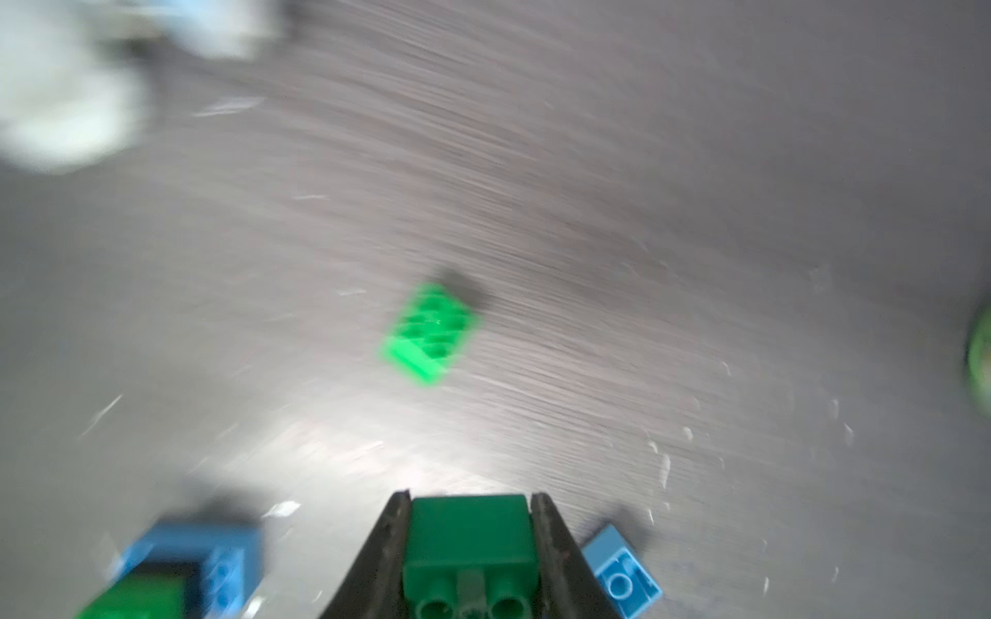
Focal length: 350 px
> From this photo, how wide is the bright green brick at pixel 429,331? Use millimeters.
33
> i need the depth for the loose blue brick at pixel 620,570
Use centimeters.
18.7
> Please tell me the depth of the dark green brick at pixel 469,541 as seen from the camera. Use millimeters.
81
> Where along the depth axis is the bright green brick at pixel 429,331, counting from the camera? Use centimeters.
17.7
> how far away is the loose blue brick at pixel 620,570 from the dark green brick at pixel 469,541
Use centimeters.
15.4
